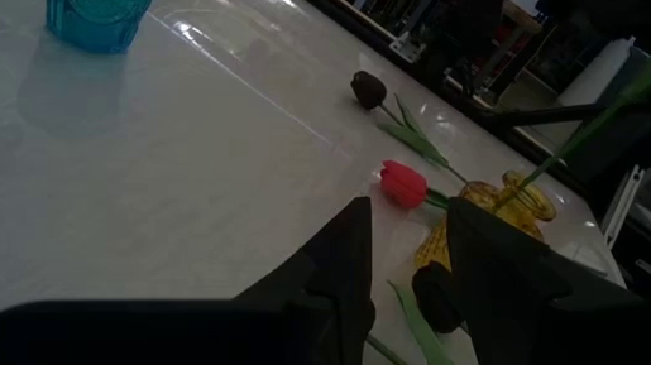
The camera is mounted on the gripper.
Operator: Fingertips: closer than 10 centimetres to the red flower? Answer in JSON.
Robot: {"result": false}
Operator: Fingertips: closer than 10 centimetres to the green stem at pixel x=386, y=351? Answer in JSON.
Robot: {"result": false}
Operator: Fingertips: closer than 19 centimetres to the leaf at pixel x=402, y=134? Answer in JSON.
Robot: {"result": false}
